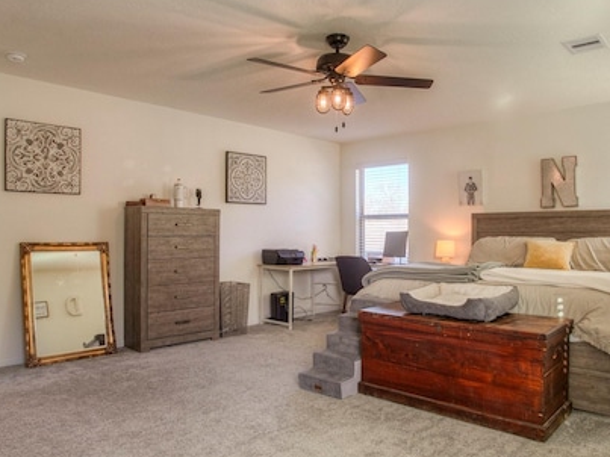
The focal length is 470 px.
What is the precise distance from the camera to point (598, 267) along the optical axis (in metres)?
4.22

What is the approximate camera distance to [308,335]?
209 inches

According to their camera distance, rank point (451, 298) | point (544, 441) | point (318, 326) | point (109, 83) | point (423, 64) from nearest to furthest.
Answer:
1. point (544, 441)
2. point (451, 298)
3. point (423, 64)
4. point (109, 83)
5. point (318, 326)

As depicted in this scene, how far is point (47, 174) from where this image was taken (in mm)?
4601

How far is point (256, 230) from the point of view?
20.1ft

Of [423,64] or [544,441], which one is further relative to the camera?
[423,64]

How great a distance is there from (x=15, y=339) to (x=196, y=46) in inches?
119

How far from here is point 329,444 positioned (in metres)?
2.51

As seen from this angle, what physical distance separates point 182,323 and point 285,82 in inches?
103

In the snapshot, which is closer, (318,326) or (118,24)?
(118,24)

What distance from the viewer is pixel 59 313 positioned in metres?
4.52

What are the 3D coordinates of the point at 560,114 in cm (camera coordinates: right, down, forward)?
(285, -127, 510)

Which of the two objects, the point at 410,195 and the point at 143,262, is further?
the point at 410,195

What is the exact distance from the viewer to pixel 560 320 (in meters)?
2.83

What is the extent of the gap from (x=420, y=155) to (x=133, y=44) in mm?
3944

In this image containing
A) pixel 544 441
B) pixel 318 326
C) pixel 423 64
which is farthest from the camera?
pixel 318 326

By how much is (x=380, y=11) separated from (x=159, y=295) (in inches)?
131

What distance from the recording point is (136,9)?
10.0 ft

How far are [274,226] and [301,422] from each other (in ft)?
12.3

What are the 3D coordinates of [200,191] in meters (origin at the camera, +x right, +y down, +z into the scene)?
(-1.17, -0.41, 5.54)

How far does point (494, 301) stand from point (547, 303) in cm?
51

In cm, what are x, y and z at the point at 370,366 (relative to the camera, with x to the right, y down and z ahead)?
(46, 97, 327)

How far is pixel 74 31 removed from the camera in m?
3.40
